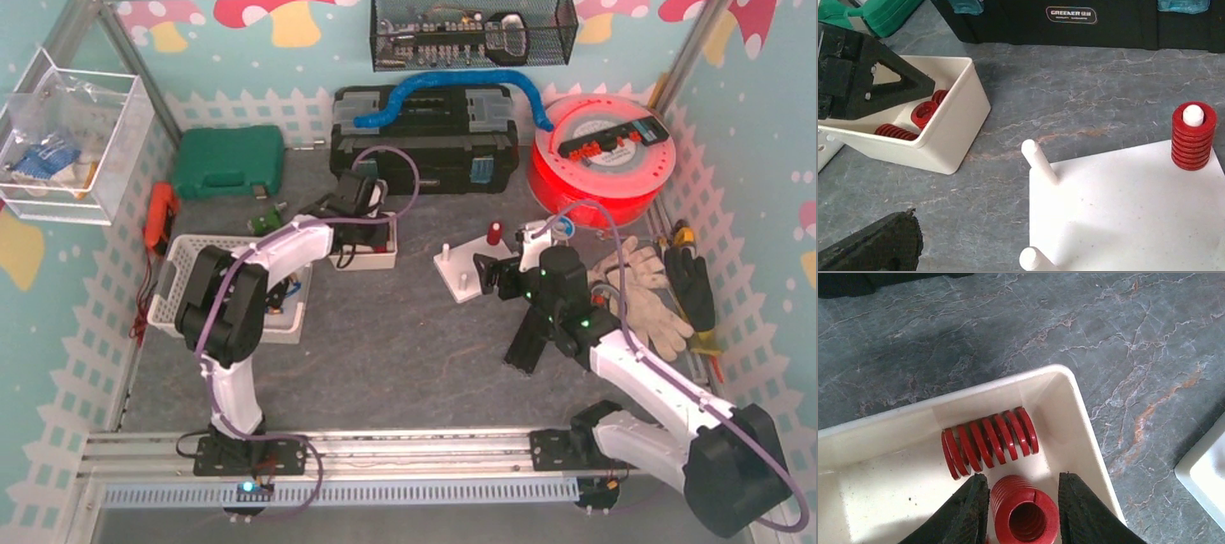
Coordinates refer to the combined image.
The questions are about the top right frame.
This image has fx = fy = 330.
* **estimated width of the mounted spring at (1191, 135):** 2.8 cm
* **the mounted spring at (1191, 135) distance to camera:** 21.9 cm
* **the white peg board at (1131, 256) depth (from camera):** 22.6 cm
